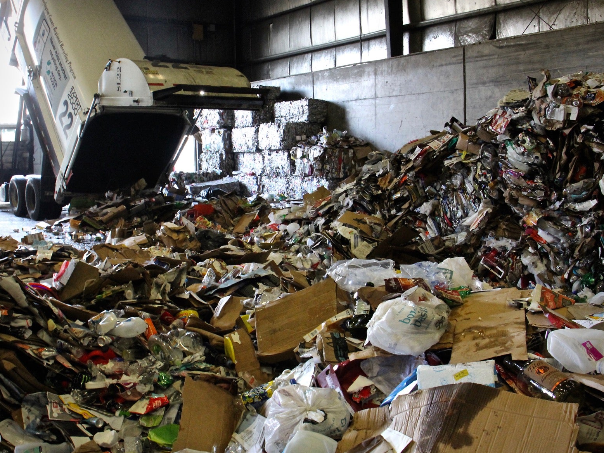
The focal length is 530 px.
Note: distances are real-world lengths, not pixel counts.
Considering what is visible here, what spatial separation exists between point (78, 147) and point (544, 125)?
5100 millimetres

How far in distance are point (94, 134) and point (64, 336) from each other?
4.23 metres

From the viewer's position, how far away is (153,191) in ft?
24.8

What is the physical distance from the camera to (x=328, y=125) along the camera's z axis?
847 centimetres

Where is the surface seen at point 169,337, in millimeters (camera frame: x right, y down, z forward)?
(-764, 636, 3046)

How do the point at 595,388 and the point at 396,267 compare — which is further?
the point at 396,267

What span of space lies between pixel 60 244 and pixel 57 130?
6.13 feet

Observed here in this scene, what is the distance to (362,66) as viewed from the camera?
7828mm

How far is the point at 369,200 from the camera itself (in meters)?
5.84

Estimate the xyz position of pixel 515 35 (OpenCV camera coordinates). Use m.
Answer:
(3.09, -2.78, 7.87)

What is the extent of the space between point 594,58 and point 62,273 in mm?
5274

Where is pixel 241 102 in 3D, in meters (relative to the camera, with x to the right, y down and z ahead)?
(-0.79, -1.61, 6.89)

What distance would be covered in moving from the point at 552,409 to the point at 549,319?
74cm

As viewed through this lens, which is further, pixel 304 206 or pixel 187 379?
pixel 304 206

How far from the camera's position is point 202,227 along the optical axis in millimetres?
6468

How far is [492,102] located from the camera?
6273mm

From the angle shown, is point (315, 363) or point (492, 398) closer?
point (492, 398)

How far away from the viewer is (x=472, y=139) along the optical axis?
499cm

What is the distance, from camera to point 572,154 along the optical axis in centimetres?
417

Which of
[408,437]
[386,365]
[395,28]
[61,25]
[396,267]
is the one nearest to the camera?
[408,437]

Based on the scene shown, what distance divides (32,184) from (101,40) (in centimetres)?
255

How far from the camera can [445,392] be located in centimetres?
196

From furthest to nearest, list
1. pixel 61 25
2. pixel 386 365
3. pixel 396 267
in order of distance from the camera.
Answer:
pixel 61 25 → pixel 396 267 → pixel 386 365
